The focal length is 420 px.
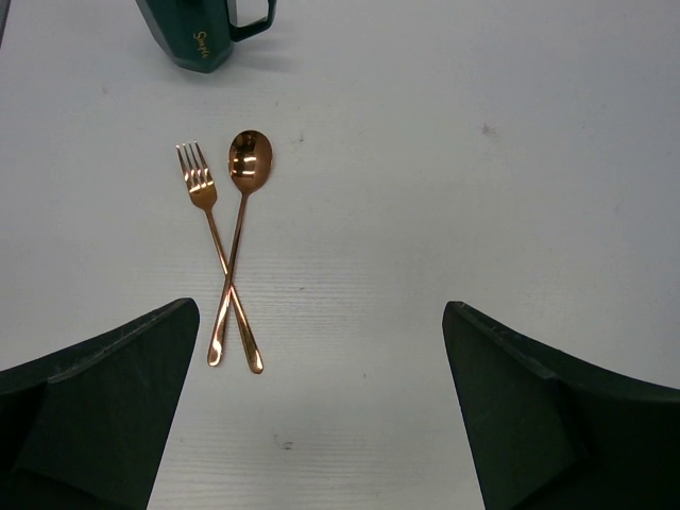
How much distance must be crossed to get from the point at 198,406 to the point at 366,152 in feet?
0.90

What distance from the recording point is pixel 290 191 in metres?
0.39

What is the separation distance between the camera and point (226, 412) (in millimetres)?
337

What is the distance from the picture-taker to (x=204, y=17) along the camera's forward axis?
0.33m

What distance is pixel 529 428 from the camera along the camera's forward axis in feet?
0.28

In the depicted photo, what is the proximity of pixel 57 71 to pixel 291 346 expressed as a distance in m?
0.34

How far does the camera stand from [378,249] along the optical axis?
382 mm

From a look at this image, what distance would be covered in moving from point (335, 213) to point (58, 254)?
24.2cm

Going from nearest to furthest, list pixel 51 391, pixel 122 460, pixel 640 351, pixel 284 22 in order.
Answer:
pixel 51 391
pixel 122 460
pixel 640 351
pixel 284 22

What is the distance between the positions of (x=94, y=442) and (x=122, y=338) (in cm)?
2.5

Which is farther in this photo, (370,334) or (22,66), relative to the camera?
(22,66)

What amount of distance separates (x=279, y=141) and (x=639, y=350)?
1.281ft

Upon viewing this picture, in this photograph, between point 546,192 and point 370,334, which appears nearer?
point 370,334

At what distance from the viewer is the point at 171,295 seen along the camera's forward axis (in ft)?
1.16

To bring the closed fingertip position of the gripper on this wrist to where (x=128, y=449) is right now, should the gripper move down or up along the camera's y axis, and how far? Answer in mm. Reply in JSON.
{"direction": "down", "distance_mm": 29}

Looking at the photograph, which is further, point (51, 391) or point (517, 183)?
point (517, 183)

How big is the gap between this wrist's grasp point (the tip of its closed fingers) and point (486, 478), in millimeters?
73

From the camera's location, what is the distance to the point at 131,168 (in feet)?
1.23

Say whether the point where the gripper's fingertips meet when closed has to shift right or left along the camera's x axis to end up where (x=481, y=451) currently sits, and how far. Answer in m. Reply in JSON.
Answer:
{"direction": "right", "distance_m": 0.045}

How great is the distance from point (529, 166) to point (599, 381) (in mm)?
390

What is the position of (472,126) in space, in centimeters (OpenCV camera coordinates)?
(13.9, -13.7, 42.1)

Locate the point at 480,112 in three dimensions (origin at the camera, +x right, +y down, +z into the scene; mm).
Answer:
(149, -154, 426)

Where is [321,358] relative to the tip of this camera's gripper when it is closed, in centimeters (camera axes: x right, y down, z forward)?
(-0.7, 6.6, 20.6)

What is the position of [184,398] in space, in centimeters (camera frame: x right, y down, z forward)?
(-12.4, 11.2, 33.6)

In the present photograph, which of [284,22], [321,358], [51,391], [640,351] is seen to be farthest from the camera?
[284,22]

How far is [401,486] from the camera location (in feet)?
1.11

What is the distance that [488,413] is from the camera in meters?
0.11
